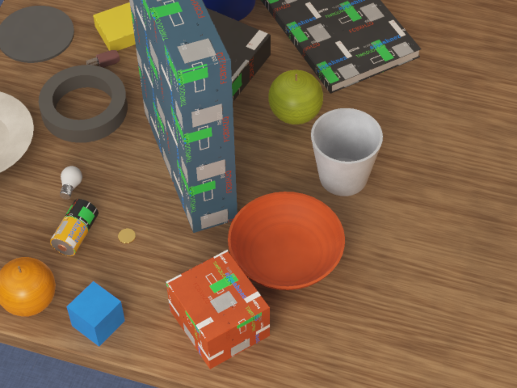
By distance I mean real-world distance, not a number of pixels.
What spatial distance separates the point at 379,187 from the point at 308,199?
10.3cm

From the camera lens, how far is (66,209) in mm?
1393

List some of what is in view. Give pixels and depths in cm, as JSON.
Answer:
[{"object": "bowl", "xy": [286, 240], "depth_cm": 135.8}, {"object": "battery", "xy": [74, 227], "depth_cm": 133.9}]

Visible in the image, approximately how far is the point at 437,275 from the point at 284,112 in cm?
28.0

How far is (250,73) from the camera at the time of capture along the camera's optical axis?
1.502 m

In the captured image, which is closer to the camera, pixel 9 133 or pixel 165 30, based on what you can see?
pixel 165 30

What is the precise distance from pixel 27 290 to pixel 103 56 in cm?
39.4

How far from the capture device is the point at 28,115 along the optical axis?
1461 millimetres

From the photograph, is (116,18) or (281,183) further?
(116,18)

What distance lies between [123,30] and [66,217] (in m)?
0.314

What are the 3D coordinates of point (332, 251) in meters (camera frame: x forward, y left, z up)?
(1.333, -0.086, -0.067)

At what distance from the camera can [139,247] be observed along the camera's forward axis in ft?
4.457

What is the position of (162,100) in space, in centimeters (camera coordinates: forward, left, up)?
(129.7, 10.8, 10.5)

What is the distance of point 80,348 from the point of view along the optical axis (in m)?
1.279

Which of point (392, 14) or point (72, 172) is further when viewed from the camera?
point (392, 14)

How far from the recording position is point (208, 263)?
1.269m

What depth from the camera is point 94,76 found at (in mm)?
1489

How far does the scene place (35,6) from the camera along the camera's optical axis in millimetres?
1595
